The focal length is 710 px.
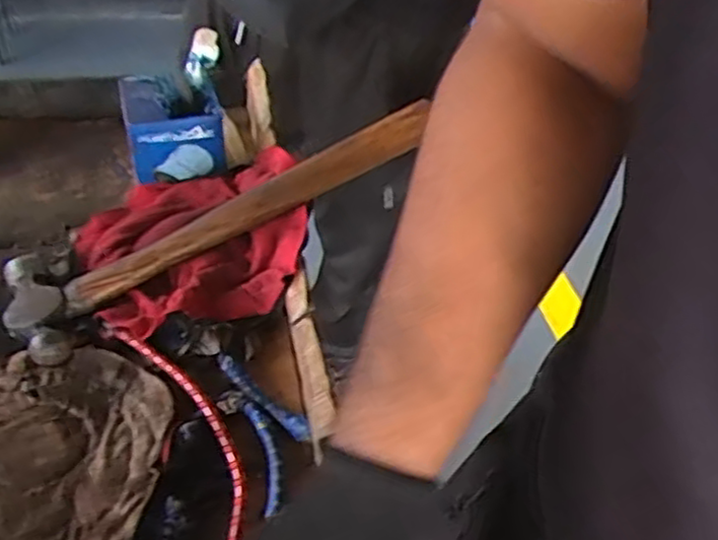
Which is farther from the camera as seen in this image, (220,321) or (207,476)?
(220,321)

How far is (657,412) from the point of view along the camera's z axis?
0.240m

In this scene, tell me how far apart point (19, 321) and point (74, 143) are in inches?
12.38

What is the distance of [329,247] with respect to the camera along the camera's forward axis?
102.9cm

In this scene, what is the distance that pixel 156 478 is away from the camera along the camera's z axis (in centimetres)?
41.6

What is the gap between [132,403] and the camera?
464mm

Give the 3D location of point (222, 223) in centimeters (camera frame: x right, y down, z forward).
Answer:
(-10.1, -3.4, 52.7)

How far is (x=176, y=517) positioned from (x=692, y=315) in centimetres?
30.5

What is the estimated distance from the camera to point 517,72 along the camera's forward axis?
11.88 inches

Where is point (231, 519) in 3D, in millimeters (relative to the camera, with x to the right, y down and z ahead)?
(-72, 141, 406)

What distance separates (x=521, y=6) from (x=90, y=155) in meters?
0.553

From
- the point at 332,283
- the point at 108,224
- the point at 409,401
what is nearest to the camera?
the point at 409,401

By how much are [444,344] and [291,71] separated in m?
0.627

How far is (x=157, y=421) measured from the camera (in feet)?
1.457

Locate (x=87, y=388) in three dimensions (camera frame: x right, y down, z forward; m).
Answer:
(-0.183, 0.080, 0.481)

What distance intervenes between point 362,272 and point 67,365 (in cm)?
63.2

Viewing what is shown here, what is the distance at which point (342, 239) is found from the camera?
102.3 cm

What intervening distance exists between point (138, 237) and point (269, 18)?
37.4 cm

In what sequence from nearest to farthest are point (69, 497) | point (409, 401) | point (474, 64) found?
point (409, 401)
point (474, 64)
point (69, 497)

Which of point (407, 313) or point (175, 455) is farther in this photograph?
point (175, 455)

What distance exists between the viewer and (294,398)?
0.482 meters

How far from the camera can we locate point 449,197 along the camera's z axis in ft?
1.007

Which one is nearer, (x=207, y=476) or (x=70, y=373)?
(x=207, y=476)
